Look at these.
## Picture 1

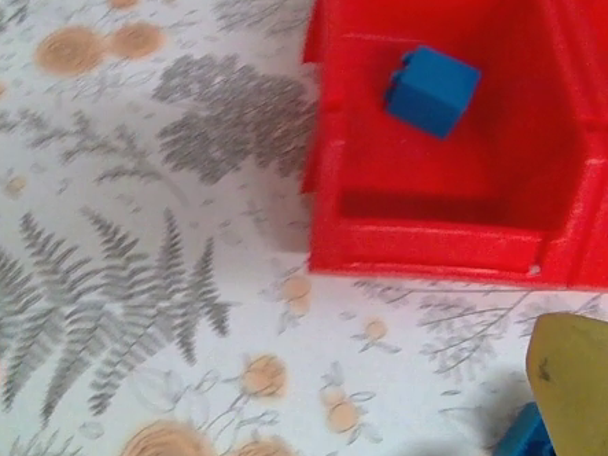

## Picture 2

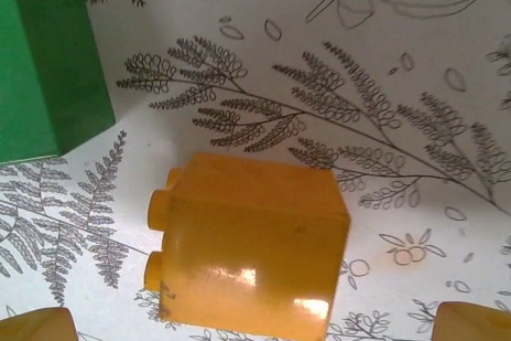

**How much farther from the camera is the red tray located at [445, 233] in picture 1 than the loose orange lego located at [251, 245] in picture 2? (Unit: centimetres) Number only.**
14.6

